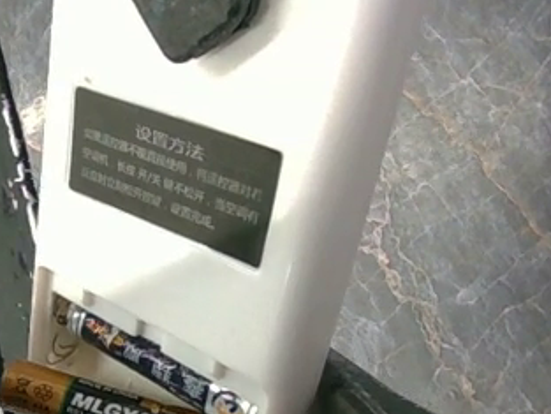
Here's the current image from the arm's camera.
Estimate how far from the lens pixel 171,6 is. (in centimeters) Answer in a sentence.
The camera sees pixel 171,6 at a depth of 9.5 cm.
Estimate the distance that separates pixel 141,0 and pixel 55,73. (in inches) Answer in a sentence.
Between pixel 141,0 and pixel 55,73, the distance is 1.1 in.
